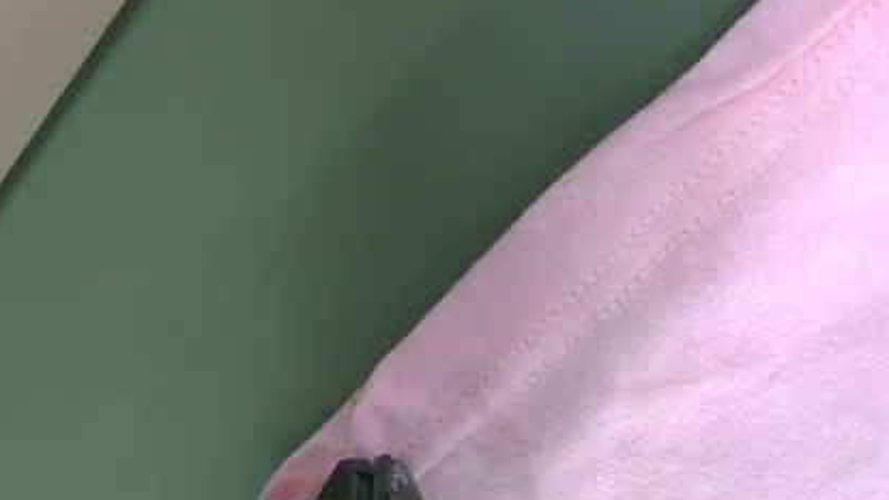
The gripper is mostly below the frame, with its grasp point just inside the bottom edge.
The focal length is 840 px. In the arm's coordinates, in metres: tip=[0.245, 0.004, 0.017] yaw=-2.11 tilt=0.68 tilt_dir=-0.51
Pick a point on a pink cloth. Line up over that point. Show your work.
Pink cloth: at (726, 404)
Going straight down, the gripper lands at: (373, 472)
Error right in the picture ≈ 0.061 m
Error up in the picture ≈ 0.013 m
Picture right, in the arm's axes = (cos(yaw), sin(yaw)) = (cos(-2.11), sin(-2.11)) = (-0.513, -0.858)
Picture up, in the arm's axes = (-sin(yaw), cos(yaw)) = (0.858, -0.513)
Move = error right · picture right + error up · picture up = 0.061 · (-0.513, -0.858) + 0.013 · (0.858, -0.513) = (-0.020, -0.059) m
New position = tip + move = (0.245, 0.004) + (-0.020, -0.059) = (0.225, -0.055) m
Distance to move = √((-0.020)² + (-0.059)²) = 0.062 m
Lined up to begin with (within 0.02 m)? 0.062 ≥ 0.02, so no
